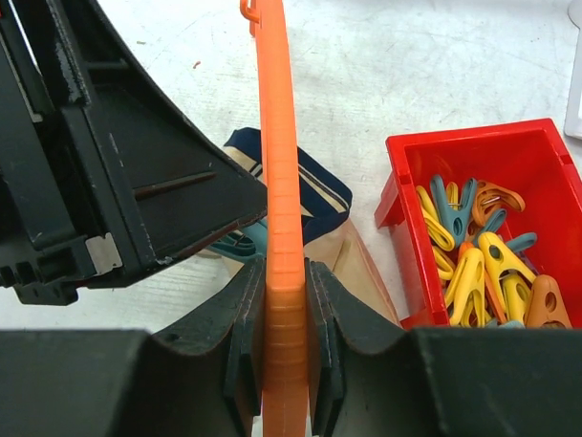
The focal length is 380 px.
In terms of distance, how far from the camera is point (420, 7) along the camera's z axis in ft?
1.357

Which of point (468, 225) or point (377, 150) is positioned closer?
point (468, 225)

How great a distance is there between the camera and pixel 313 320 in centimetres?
9.3

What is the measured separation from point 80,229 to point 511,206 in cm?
29.0

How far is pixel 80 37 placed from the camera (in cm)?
10.8

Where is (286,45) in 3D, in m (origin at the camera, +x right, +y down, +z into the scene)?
(-0.002, -0.068, 0.147)

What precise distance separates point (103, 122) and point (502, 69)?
0.404 metres

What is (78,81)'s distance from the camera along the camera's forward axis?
0.098 m

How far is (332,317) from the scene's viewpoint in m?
0.086

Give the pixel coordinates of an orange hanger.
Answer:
[281, 181]

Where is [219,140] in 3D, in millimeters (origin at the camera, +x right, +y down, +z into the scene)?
(-67, -74, 352)

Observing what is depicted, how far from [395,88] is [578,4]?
224mm

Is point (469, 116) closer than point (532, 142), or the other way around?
point (532, 142)

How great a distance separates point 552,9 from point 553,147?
262 millimetres

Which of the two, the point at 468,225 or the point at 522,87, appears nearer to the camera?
the point at 468,225

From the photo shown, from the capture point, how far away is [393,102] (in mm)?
365

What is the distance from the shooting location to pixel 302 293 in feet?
0.373

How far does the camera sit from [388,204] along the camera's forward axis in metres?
0.282
